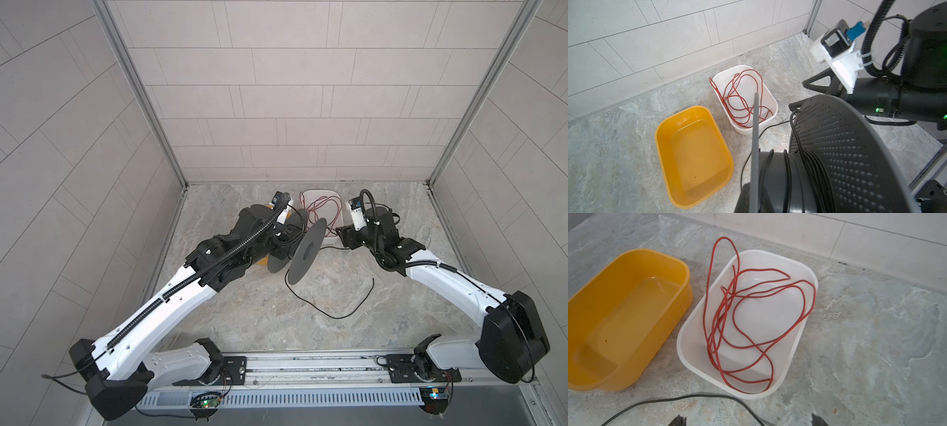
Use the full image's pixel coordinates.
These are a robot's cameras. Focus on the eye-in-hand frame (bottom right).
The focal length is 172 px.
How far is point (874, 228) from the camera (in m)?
0.352
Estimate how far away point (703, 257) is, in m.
0.426
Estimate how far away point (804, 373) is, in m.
0.288
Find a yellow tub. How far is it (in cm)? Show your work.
Location: (670, 322)
Edges: (583, 285), (651, 360)
Size in the image = sqrt((651 - 583)^2 + (360 - 285)^2) = 101 px
Physical size: about 17.4 cm
Distance = focal length * physical size / size in the image = 172 * 17.4 / 101 = 29.6 cm
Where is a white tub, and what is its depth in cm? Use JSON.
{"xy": [774, 257], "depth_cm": 32.7}
